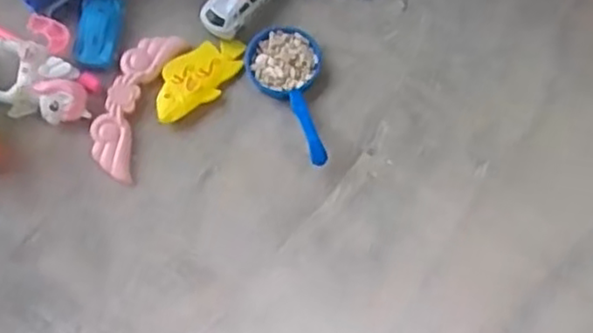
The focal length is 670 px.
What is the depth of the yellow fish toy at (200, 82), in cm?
61.0
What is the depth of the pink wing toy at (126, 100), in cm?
60.5
